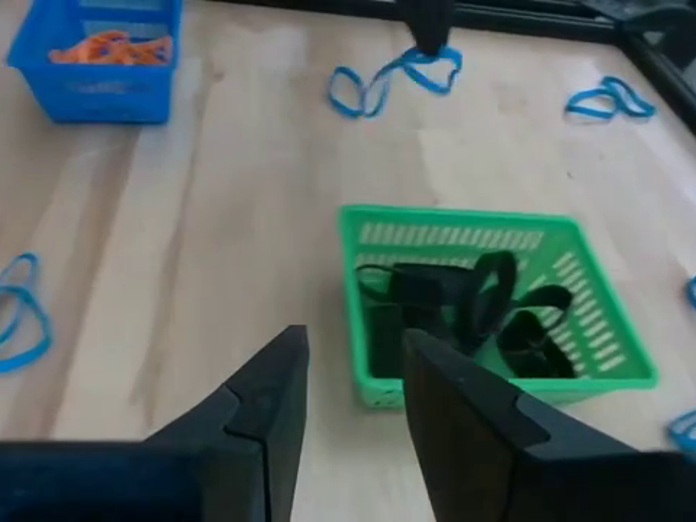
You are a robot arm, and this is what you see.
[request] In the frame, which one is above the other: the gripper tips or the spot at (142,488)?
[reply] the gripper tips
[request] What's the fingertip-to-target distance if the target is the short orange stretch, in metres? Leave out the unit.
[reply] 0.394
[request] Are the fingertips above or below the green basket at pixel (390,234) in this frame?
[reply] below
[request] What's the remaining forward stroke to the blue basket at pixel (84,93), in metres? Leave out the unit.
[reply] 0.272
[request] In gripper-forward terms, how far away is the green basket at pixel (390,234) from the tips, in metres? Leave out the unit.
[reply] 0.179
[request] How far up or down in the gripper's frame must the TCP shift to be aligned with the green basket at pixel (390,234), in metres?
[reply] 0.028 down
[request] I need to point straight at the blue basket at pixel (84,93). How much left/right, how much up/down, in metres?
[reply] 0.182 to the left; 0.052 up
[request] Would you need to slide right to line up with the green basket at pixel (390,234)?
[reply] yes
